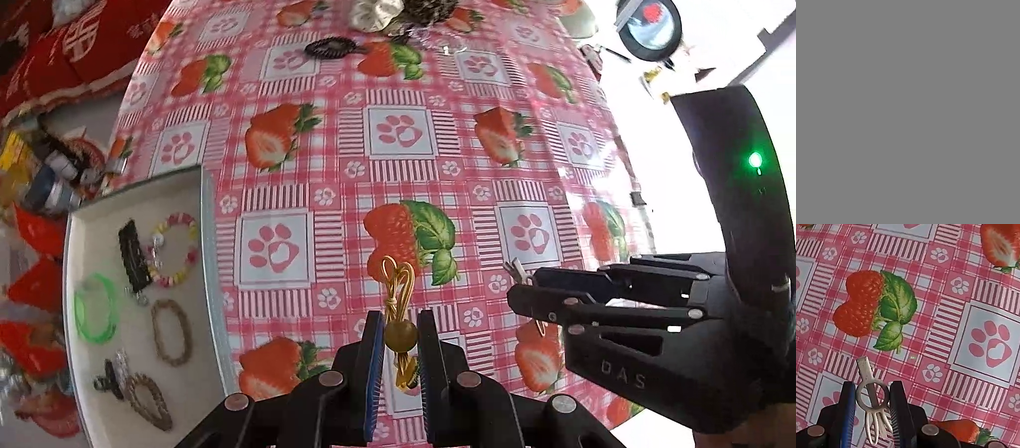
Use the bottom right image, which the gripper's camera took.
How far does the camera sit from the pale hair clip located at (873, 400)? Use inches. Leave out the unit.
4.6

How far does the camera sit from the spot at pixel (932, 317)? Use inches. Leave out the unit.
8.9

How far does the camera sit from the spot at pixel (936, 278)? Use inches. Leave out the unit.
9.0

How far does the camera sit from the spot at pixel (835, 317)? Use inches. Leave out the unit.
9.3

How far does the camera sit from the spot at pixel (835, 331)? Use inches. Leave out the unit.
9.3

